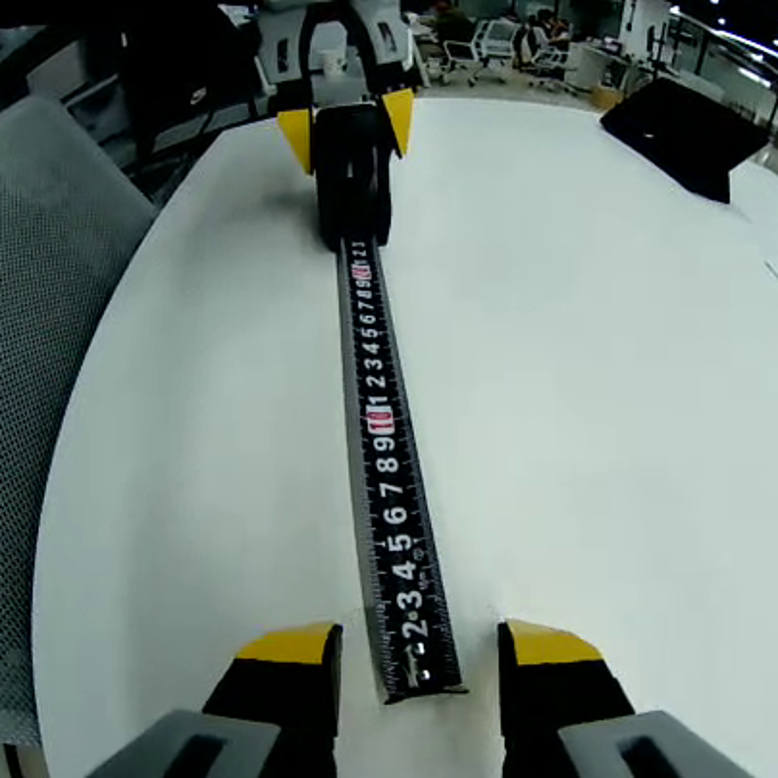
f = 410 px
Query: Can you tell how far the black tape measure is from the camera, in m? Just the number.
Result: 0.129
Query: the black tape measure how wide
[m] Just the number.
Result: 0.024
